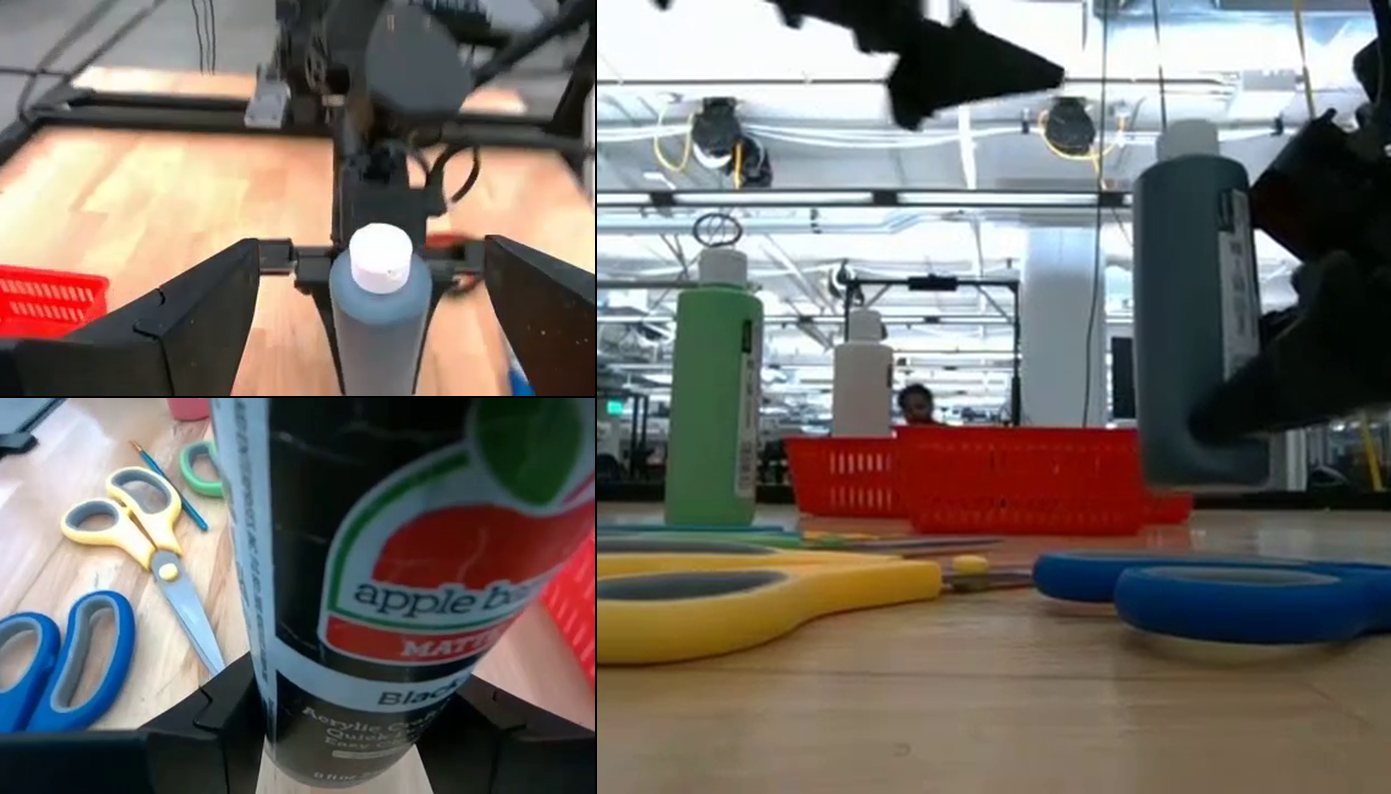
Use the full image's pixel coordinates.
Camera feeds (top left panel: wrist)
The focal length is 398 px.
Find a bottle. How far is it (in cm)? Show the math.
Position in the image: (379, 305)
Edge pixels: (332, 309), (429, 309)
Apparent size = 429 - 332 = 97 px
Real size ≈ 4.5 cm
Distance from the camera = focal length * real size / apparent size = 398 * 4.5 / 97 = 18.5 cm
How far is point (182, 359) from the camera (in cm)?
6.5
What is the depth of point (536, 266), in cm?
8.3
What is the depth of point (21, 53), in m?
2.497
